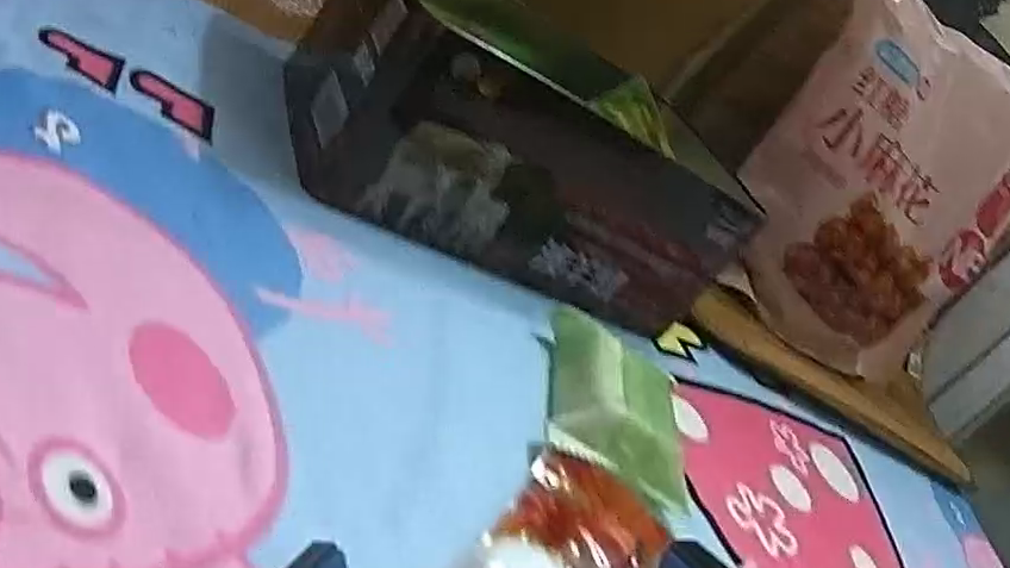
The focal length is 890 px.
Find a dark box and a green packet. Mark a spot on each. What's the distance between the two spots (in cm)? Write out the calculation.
Dark box: at (494, 180), depth ≈ 33.7 cm
Green packet: at (613, 405), depth ≈ 30.7 cm
Difference across the image ≈ 9.5 cm
Depth difference = 33.7 − 30.7 = 3.0 cm
Straight-line distance = √(difference across the image² + depth difference²) = √(9.5² + 3.0²) = 10.0 cm
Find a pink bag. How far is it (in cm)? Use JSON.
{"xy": [887, 180], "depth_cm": 49.9}
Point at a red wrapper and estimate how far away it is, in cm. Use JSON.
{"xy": [591, 537], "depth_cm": 26.6}
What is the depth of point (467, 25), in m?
0.413
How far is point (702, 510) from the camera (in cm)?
34.0
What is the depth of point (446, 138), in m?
0.317
